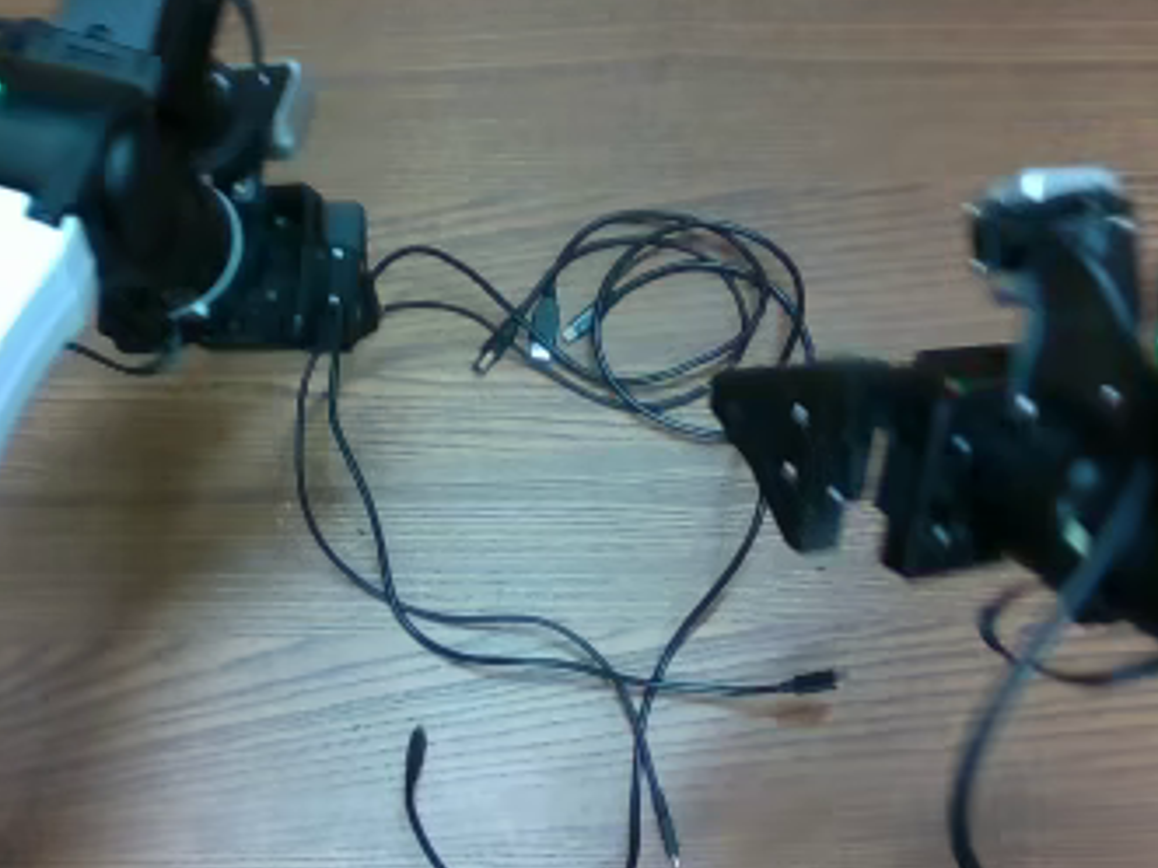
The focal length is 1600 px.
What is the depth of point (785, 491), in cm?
55.7
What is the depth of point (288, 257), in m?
0.663
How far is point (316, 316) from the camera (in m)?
0.675
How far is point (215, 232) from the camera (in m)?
0.637
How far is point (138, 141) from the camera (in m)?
0.519
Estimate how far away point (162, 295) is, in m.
0.637
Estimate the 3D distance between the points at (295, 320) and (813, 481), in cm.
22.7
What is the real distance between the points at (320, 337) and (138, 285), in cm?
8.2
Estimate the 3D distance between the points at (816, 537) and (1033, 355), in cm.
12.4
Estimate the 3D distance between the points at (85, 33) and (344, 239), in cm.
15.2
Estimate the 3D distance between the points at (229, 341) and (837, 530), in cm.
26.7
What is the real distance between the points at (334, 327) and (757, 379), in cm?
18.6
